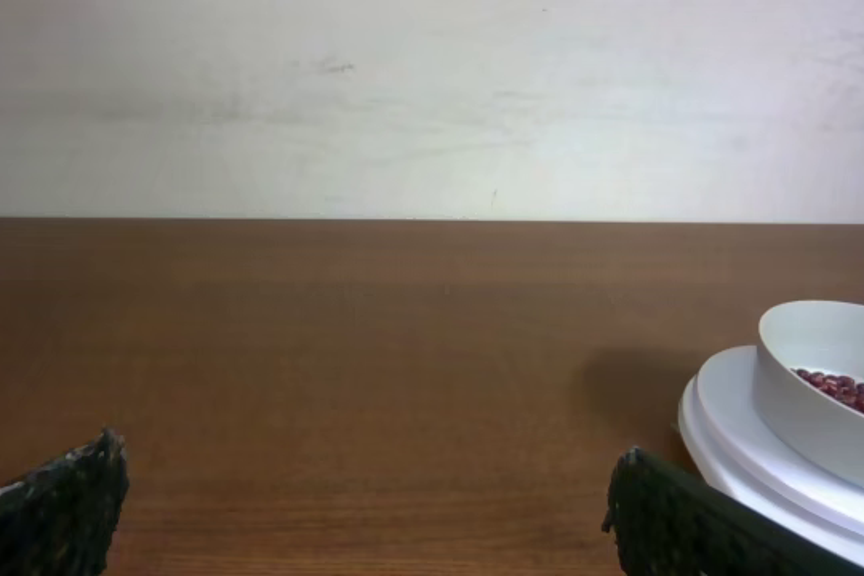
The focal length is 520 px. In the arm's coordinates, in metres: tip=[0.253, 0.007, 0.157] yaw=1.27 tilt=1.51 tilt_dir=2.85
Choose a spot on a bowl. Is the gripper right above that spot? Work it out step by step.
Bowl: pixel (826, 336)
Where the gripper would land: below the image
Error right in the image ≈ 0.270 m
Error up in the image ≈ 0.190 m
Image right, in the arm's axes = (cos(yaw), sin(yaw)) = (cos(1.27), sin(1.27)) = (0.296, 0.955)
Image up, in the arm's axes = (-sin(yaw), cos(yaw)) = (-0.955, 0.296)
Move = error right * image right + error up * image up = 0.270 * (0.296, 0.955) + 0.190 * (-0.955, 0.296) = (-0.102, 0.314) m
Target = tip + move = (0.253, 0.007) + (-0.102, 0.314) = (0.151, 0.321) m
Length of the move = sqrt((-0.102)^2 + 0.314^2) = 0.330 m
Lined up (within 0.02 m)? 0.330 >= 0.02, so no
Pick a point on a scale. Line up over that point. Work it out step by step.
Scale: pixel (754, 469)
Where the gripper would land: below the image
Error right in the image ≈ 0.194 m
Error up in the image ≈ 0.119 m
Image right, in the arm's axes = (cos(yaw), sin(yaw)) = (cos(1.27), sin(1.27)) = (0.296, 0.955)
Image up, in the arm's axes = (-sin(yaw), cos(yaw)) = (-0.955, 0.296)
Move = error right * image right + error up * image up = 0.194 * (0.296, 0.955) + 0.119 * (-0.955, 0.296) = (-0.056, 0.220) m
Target = tip + move = (0.253, 0.007) + (-0.056, 0.220) = (0.197, 0.227) m
Length of the move = sqrt((-0.056)^2 + 0.220^2) = 0.227 m
Lined up before moving (within 0.02 m)? 0.227 >= 0.02, so no
